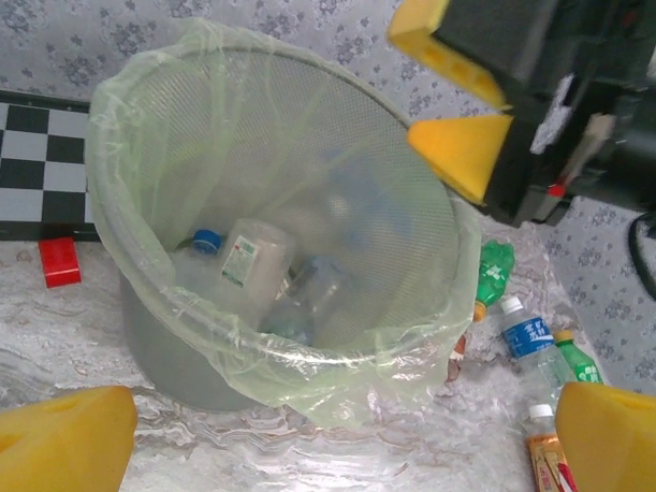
The camera is separated from the blue-label bottle @ (527, 336) by 63 cm.
Checking the small red block @ (59, 260) against the bin @ (128, 272), the one with less depth is the bin.
The camera is separated from the spot at pixel (10, 472) by 6 cm.
The straight-line distance between the blue-label bottle @ (527, 336) and the bin @ (128, 272) is 59 cm.
When the spot at pixel (503, 146) and the spot at pixel (57, 375) are compared by camera distance, the farther is the spot at pixel (57, 375).
Measured in 3D, the distance from the spot at pixel (57, 375) to the small red block @ (59, 260) is 12 cm.
